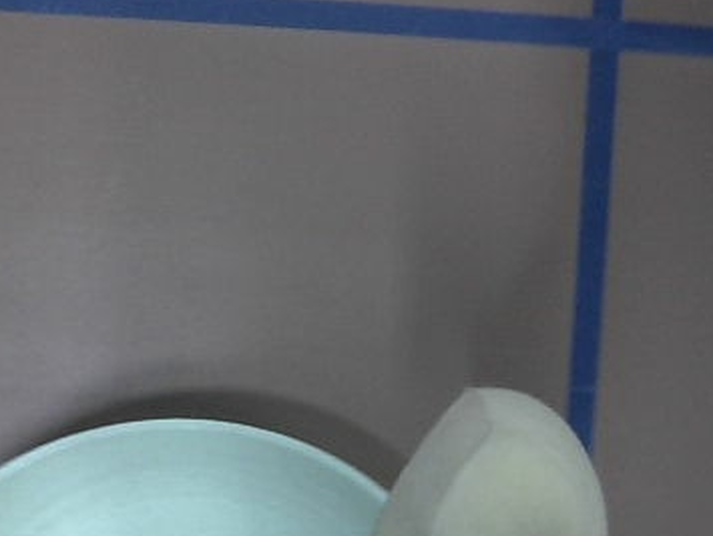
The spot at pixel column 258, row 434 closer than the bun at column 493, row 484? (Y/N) N
